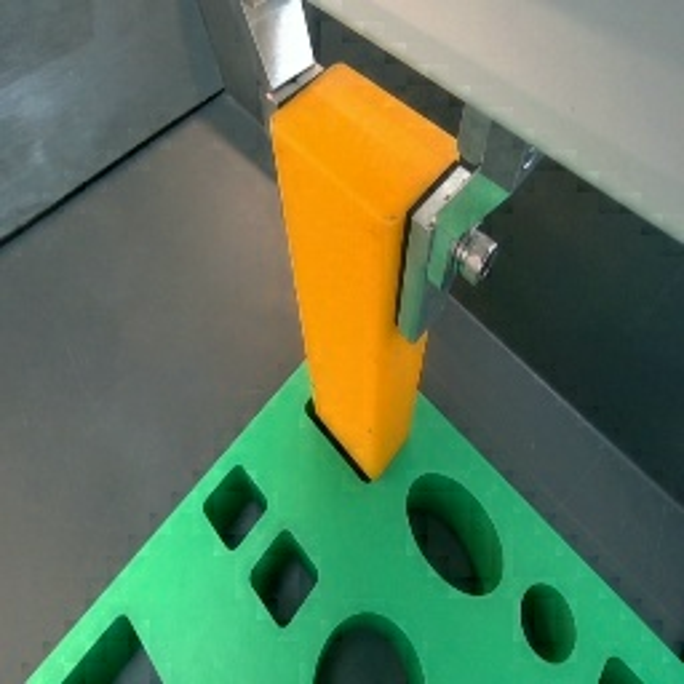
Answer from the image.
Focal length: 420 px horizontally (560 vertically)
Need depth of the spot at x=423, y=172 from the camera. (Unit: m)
0.108 m
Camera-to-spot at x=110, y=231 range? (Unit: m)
0.368 m
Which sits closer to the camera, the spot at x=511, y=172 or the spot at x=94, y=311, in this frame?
The spot at x=511, y=172
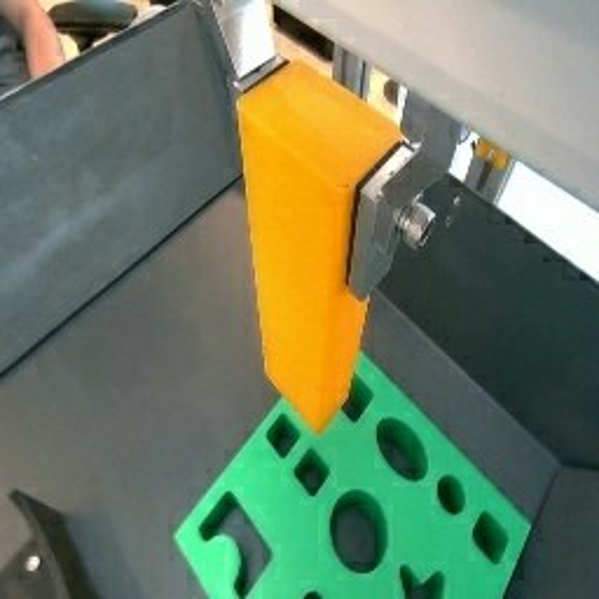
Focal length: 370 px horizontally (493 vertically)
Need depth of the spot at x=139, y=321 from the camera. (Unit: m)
0.479 m
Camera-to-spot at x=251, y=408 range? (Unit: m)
0.425 m
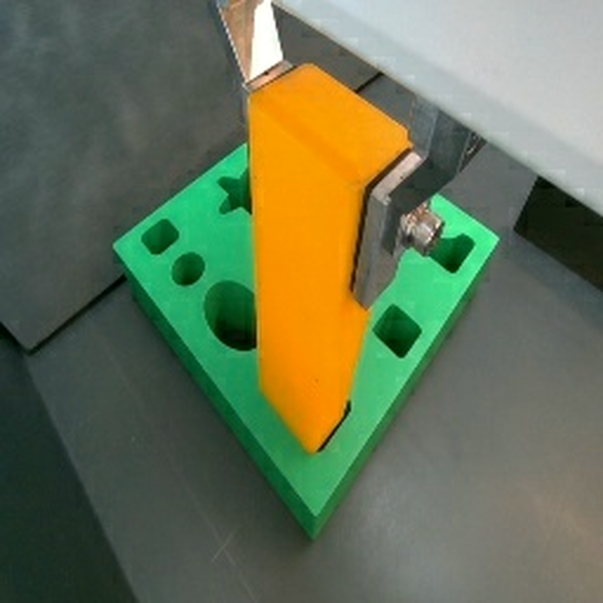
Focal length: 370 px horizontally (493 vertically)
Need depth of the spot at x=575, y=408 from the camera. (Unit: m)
0.284 m
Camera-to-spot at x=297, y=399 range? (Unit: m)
0.195 m
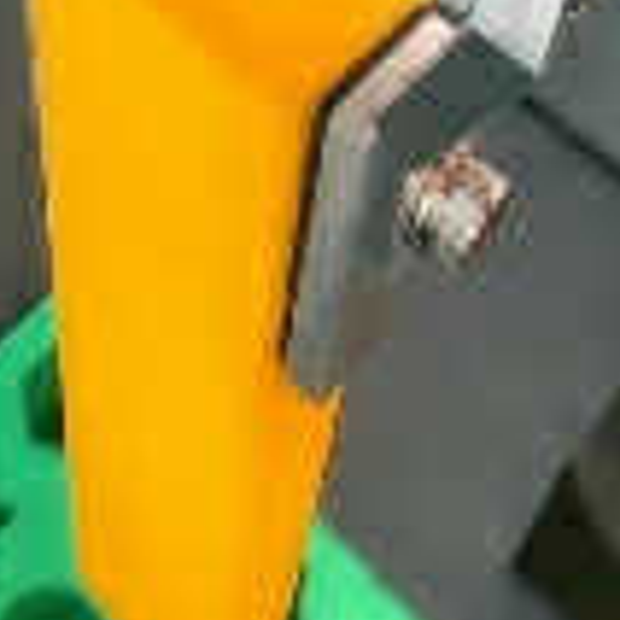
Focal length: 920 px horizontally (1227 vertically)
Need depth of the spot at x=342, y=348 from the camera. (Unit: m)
0.134 m
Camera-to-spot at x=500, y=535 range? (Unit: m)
0.482 m
